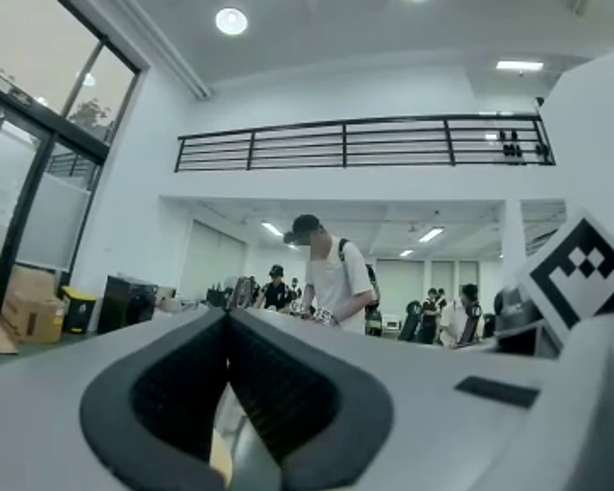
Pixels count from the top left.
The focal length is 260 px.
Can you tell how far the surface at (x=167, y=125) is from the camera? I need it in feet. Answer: Looks like 11.9 feet.
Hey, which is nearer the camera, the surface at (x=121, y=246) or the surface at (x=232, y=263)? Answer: Looks like the surface at (x=121, y=246).
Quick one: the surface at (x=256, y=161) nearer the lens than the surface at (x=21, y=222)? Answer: No
